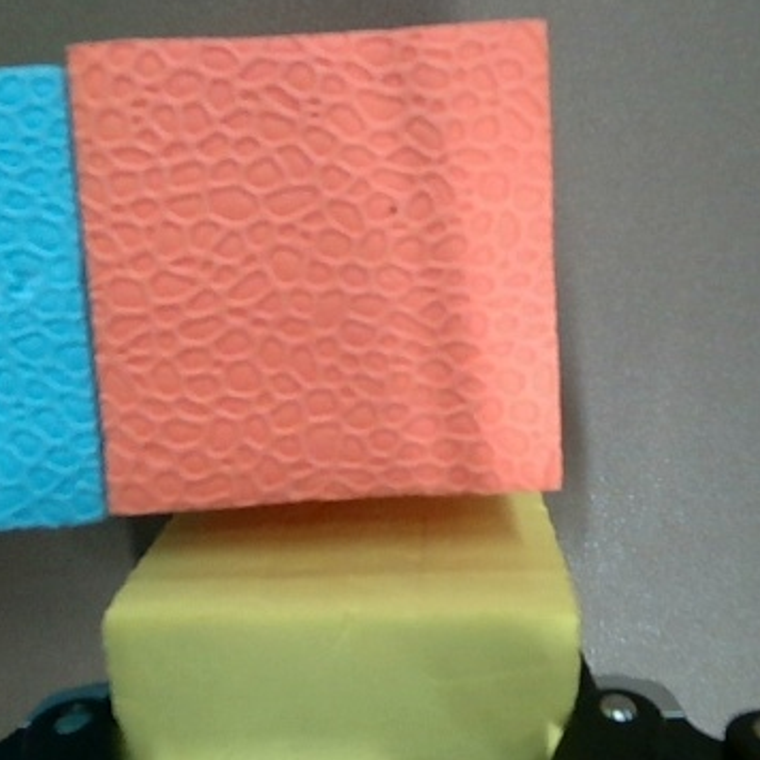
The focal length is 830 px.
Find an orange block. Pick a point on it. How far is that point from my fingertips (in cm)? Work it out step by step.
Where the fingertips would meet: pixel (369, 624), depth ~ 16.4 cm
Orange block: pixel (317, 212), depth ~ 10.3 cm
Forward = object depth - fingertip depth = 10.3 - 16.4 = -6.1 cm
Right of the fingertips ~ -0.2 cm
Down from the fingertips ~ -7.4 cm
Distance = sqrt(forward**2 + right**2 + down**2) = sqrt((-6.1)**2 + (-0.2)**2 + (-7.4)**2) = 9.6 cm
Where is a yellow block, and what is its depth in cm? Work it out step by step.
Position in the image: (336, 667)
Edges: (109, 663), (577, 663)
Size in the image = 577 - 109 = 468 px
Real size ~ 6.1 cm
Depth = focal length * real size / size in the image = 830 * 6.1 / 468 = 10.8 cm
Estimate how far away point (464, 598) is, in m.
0.109
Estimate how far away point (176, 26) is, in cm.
16.2
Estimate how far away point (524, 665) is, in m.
0.108
